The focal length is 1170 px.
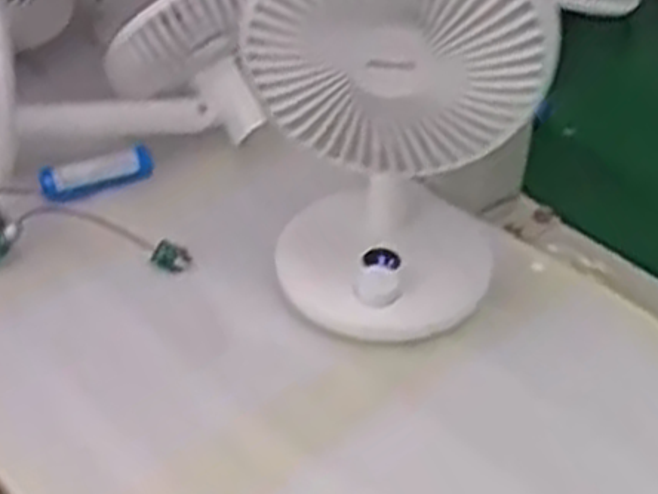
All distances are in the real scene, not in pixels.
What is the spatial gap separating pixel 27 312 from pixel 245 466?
7.06 inches

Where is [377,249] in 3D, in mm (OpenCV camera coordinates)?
(25, 2, 615)

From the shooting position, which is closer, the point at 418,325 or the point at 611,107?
the point at 418,325

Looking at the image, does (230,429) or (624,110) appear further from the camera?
(624,110)

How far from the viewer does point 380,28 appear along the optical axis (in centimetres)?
49.1

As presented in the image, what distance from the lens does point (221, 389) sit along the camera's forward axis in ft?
1.898

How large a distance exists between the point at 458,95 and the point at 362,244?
0.408 feet

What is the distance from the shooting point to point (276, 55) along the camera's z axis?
50.6cm

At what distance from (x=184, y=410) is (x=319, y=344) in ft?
0.247

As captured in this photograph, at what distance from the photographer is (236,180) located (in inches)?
26.70

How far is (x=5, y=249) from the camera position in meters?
0.647

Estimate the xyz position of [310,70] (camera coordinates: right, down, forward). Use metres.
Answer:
(-0.008, -0.075, 0.505)

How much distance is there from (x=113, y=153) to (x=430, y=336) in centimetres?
22.9

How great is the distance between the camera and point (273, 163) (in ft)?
2.209

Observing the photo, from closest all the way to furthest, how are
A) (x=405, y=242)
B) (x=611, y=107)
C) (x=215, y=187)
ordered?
(x=405, y=242) < (x=215, y=187) < (x=611, y=107)

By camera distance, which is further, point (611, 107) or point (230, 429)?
point (611, 107)

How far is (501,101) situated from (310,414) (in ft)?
0.557

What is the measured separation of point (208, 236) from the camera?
0.656 meters

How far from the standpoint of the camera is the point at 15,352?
62.8cm

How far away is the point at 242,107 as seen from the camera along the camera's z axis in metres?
0.684

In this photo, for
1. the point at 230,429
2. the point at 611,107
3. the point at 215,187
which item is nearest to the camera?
the point at 230,429

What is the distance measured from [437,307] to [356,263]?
0.156 ft

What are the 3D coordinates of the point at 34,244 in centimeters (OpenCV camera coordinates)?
(-16.7, -0.2, 65.5)
